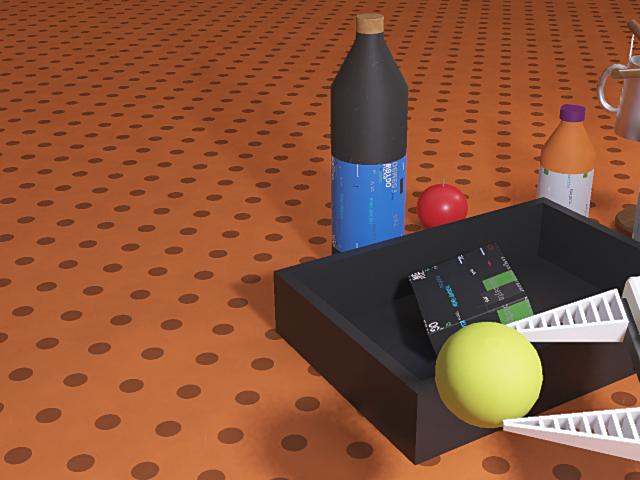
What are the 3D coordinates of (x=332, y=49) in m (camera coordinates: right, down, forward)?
(0.030, -0.451, 2.135)

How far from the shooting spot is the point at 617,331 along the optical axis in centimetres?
61.4

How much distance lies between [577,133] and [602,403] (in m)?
0.37

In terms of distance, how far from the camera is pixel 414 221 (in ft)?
4.08

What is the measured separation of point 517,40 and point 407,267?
1326 millimetres

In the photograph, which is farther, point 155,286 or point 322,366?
point 155,286

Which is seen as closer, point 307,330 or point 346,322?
point 346,322

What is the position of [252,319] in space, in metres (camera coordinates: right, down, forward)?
(-0.076, 0.089, 1.010)

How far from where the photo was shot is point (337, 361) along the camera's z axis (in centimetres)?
86.8

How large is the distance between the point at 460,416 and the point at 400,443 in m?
0.23

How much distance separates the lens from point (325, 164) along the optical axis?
4.746 ft

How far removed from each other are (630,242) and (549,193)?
0.15 meters

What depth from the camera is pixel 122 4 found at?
266.8cm

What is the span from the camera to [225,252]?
3.818 feet

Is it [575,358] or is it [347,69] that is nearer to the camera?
[575,358]

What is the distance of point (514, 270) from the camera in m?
1.10

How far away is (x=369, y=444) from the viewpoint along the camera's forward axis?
80.9cm

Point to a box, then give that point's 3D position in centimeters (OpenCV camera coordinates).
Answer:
(468,294), at (15.2, 5.6, 92.1)
